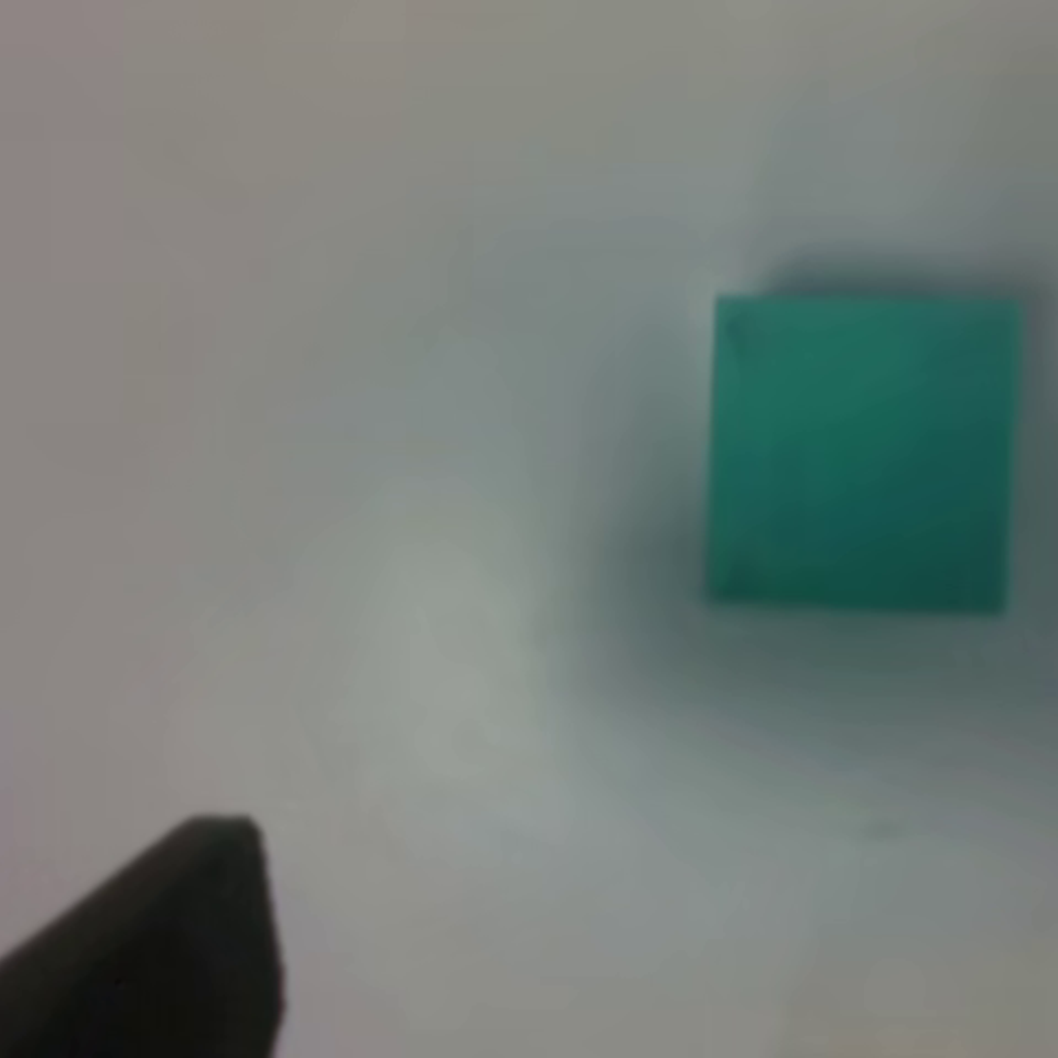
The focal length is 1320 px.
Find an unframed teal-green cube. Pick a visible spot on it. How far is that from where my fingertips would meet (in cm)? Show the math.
Where the fingertips would meet: pixel (734, 877), depth ~ 12.0 cm
Unframed teal-green cube: pixel (860, 408), depth ~ 18.1 cm
Ahead = object depth - fingertip depth = 18.1 - 12.0 = 6.1 cm
Right of the fingertips ~ 2.0 cm
Down from the fingertips ~ -4.8 cm
Total distance = sqrt(ahead**2 + right**2 + down**2) = sqrt(6.1**2 + 2.0**2 + (-4.8)**2) = 8.0 cm
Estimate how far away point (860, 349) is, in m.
0.181
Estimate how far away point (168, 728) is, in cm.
23.0
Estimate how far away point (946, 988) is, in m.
0.220
